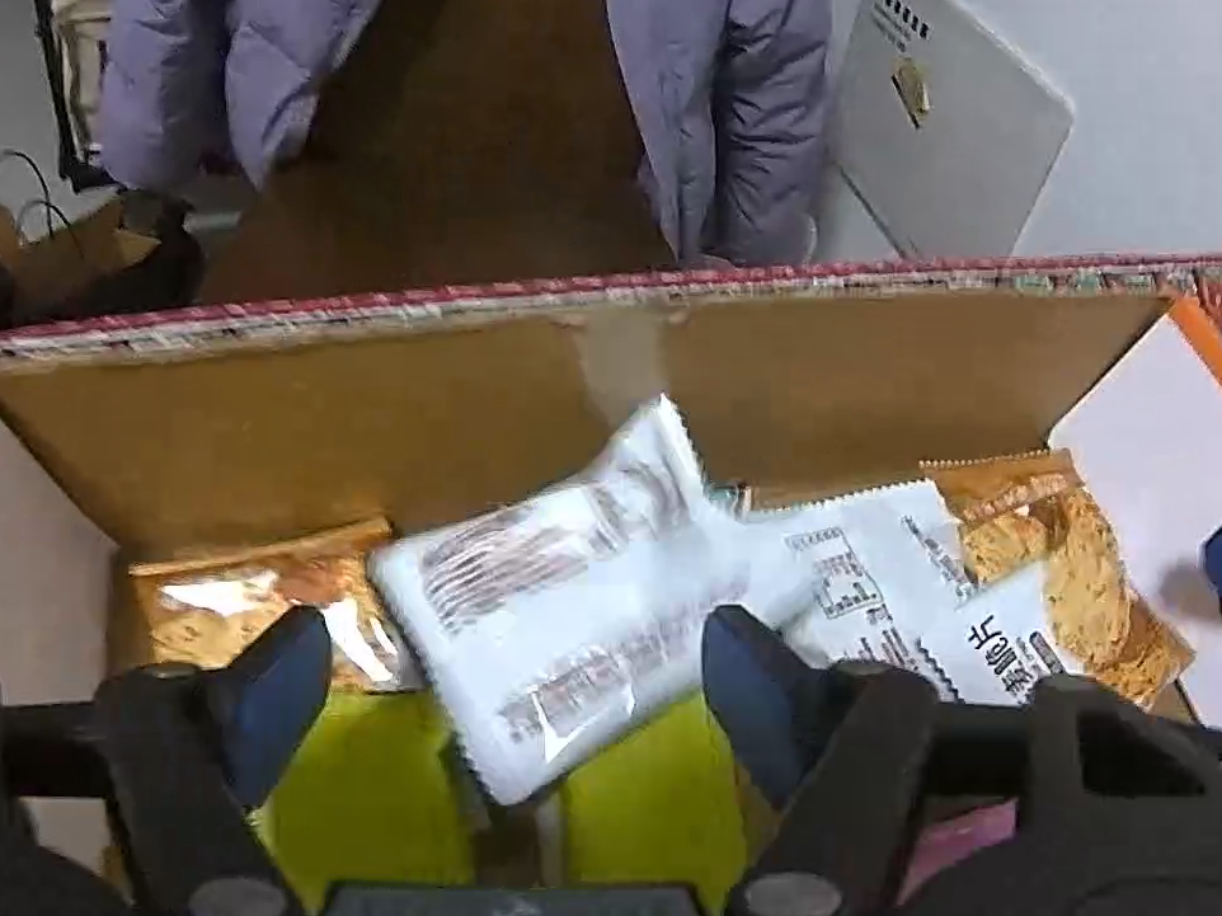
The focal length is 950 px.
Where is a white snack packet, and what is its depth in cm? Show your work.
Position in the image: (551, 614)
Edge pixels: (543, 491), (662, 708)
Apparent size = √((662 - 543)² + (708 - 491)²) = 247 px
Actual size ≈ 5.2 cm
Depth = focal length × actual size / apparent size = 950 × 5.2 / 247 = 20.0 cm
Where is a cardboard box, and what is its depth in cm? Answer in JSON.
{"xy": [65, 470], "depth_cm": 19.8}
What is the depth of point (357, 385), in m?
0.201
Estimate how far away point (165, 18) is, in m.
0.835
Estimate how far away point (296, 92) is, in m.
0.818
